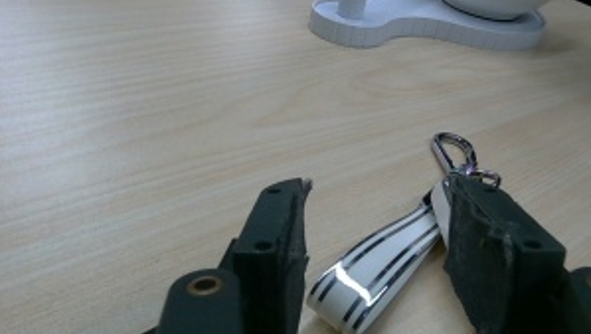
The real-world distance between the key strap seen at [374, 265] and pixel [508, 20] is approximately 32.9 centimetres.
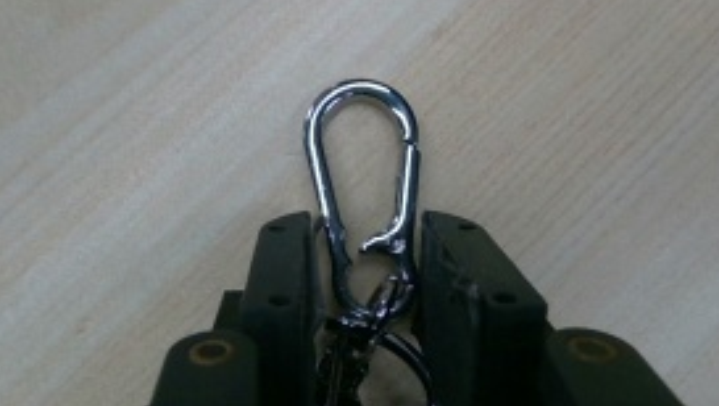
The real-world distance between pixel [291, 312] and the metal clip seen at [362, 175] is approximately 4.6 centimetres.
